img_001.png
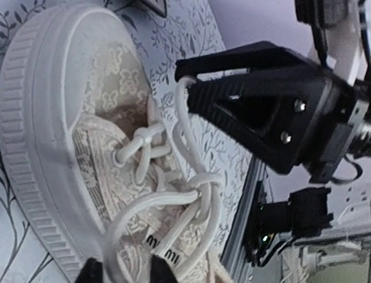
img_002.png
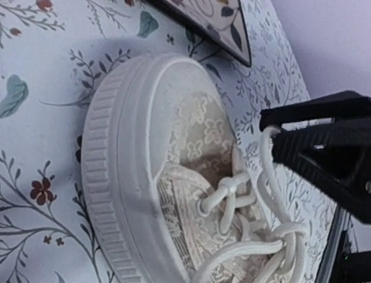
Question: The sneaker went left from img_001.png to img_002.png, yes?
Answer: no

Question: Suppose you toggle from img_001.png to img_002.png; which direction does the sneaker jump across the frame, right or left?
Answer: right

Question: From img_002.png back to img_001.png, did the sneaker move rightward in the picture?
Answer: no

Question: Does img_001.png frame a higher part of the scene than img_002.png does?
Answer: no

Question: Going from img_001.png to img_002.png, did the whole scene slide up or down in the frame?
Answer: down

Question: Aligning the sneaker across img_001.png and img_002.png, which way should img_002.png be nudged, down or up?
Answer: up

